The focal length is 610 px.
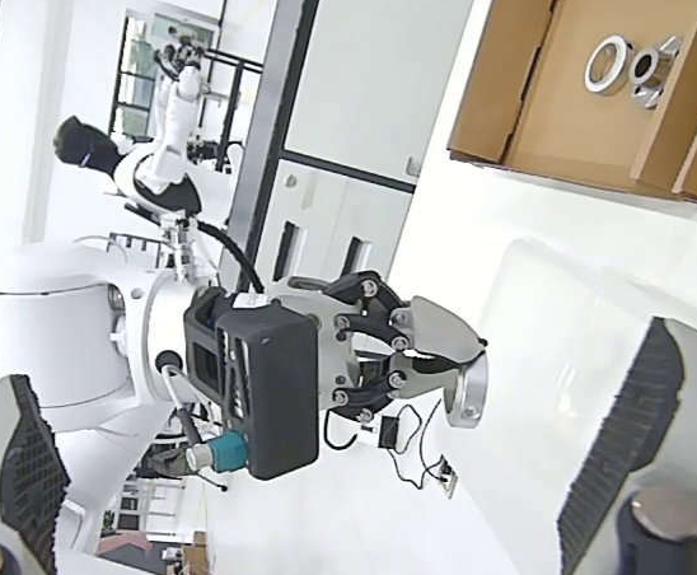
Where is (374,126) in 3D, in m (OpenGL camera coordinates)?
(0.030, 0.284, -1.126)

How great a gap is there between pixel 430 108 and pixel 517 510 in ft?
2.614

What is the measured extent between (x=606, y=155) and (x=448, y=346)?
0.328 meters

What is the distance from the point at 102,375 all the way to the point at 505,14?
56.9 cm

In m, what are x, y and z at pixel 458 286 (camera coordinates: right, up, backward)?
(0.123, -0.002, -0.754)

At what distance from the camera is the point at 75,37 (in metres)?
5.755

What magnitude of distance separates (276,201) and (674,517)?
105.9cm

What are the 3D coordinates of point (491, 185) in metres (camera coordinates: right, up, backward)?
(0.157, 0.117, -0.728)

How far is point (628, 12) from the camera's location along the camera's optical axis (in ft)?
1.854

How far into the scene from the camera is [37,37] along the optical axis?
5691mm

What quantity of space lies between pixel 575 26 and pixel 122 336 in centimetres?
55.0

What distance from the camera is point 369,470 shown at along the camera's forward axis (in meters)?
2.708

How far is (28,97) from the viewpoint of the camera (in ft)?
18.828

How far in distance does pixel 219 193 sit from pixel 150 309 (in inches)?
86.72

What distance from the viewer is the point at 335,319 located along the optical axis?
1.068 feet

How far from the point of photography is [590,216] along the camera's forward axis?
1.813 ft

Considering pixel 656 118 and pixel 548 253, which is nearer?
pixel 656 118

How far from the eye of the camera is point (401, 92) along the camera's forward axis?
1.125 meters

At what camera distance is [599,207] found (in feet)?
1.792
